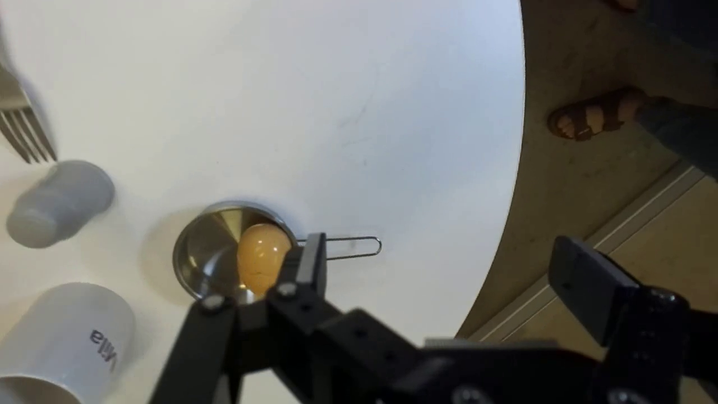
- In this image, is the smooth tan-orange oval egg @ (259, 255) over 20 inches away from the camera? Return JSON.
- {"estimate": false}
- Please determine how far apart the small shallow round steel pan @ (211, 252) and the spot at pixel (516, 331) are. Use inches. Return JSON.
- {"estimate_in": 47.1}
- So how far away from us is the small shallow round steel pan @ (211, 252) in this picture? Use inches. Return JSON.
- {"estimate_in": 13.3}
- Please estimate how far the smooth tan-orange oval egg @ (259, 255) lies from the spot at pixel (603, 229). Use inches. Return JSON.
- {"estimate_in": 51.0}
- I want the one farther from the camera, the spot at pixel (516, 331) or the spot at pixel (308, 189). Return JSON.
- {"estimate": "spot at pixel (516, 331)"}
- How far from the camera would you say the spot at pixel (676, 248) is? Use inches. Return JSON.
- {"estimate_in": 50.9}
